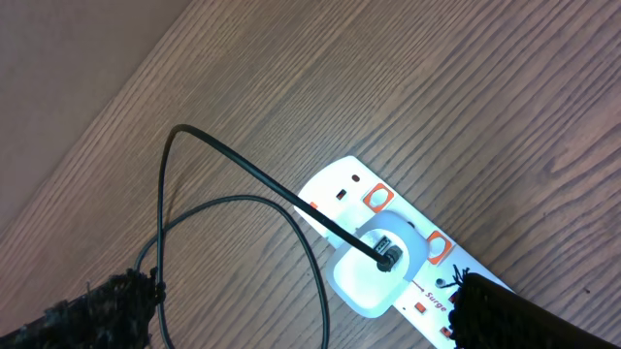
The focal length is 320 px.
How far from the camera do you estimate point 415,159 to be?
262 millimetres

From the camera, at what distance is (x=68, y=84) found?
1.068 feet

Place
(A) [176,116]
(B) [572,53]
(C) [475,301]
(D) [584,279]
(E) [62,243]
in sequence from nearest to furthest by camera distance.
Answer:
(C) [475,301], (D) [584,279], (B) [572,53], (A) [176,116], (E) [62,243]

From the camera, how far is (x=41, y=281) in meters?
0.364

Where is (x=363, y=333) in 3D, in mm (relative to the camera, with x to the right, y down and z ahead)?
(45, 131, 256)

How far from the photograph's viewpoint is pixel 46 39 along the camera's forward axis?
0.937ft

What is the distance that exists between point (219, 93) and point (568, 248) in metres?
0.327

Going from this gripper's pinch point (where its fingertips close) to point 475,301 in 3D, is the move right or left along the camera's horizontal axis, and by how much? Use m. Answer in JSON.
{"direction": "right", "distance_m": 0.046}

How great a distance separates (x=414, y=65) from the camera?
0.273m

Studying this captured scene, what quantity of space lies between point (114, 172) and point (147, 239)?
0.091 metres

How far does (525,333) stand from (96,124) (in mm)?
435

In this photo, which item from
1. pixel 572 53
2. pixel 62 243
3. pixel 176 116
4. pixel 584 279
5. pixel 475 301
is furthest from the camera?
pixel 62 243

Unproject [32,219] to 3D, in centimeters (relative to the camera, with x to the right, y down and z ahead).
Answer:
(-33.7, 5.7, 38.1)

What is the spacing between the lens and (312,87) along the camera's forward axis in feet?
0.973

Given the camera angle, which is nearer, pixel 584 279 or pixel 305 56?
pixel 584 279

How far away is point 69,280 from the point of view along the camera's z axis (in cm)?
35.2

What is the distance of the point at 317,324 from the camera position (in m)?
0.267

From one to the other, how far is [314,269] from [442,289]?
104 millimetres

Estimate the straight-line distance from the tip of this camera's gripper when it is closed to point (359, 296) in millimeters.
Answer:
127

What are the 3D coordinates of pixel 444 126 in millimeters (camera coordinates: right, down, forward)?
(113, -39, 259)

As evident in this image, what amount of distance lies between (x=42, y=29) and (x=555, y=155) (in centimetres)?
44.1

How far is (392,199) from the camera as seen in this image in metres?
0.242

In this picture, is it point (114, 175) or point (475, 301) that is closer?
point (475, 301)

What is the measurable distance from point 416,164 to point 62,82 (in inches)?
14.08

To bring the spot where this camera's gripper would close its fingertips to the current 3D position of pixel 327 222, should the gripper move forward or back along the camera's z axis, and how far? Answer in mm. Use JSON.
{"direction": "forward", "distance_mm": 63}

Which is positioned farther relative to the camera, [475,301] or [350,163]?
[350,163]

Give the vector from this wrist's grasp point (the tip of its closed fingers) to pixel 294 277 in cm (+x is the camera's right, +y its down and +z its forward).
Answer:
(-1.2, 5.8, 18.3)
